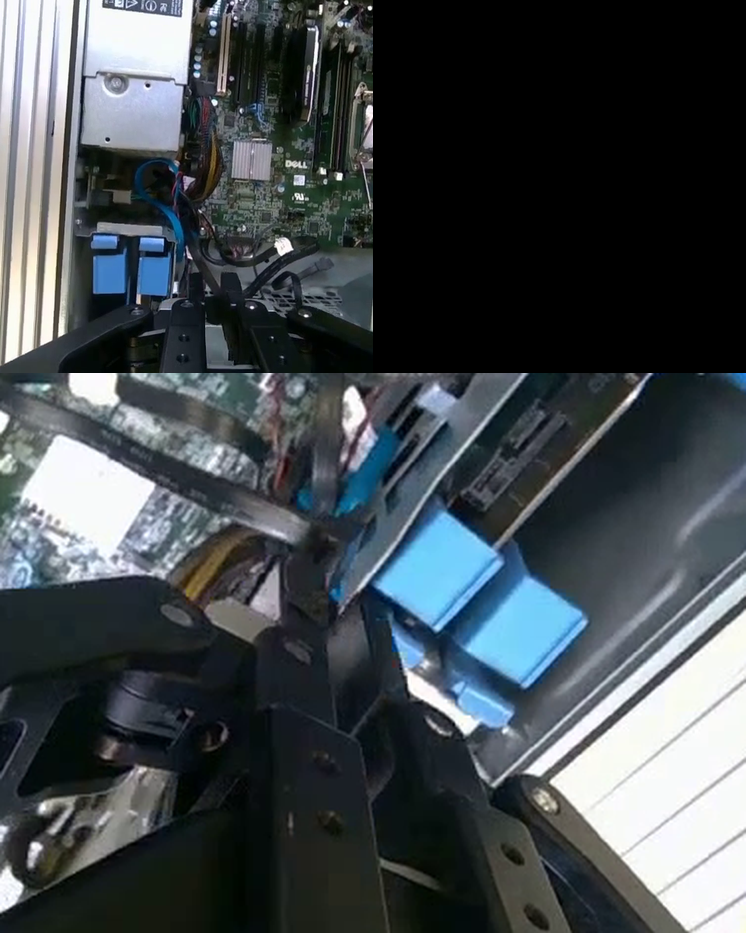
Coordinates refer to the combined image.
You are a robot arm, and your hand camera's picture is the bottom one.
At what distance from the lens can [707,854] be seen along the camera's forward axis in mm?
462

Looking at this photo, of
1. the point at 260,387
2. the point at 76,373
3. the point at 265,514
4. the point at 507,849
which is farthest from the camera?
the point at 260,387

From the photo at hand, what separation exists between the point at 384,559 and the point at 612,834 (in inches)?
12.13

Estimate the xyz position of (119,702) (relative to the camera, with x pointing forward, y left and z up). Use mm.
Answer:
(100, 33, -7)

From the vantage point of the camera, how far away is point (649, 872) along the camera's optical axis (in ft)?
1.534

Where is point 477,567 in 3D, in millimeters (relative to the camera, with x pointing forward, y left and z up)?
(203, -26, 22)

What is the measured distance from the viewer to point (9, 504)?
0.326 meters

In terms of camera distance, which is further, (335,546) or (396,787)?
(335,546)

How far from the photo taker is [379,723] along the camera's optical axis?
12.5cm

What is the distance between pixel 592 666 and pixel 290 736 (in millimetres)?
149

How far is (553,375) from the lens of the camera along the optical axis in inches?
7.30

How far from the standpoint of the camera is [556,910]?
88 mm

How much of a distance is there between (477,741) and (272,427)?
0.155 metres

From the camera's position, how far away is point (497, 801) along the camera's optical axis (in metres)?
0.117

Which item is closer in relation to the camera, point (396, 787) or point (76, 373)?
point (396, 787)

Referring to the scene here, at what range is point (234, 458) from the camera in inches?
12.58

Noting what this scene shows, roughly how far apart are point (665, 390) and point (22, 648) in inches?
9.94
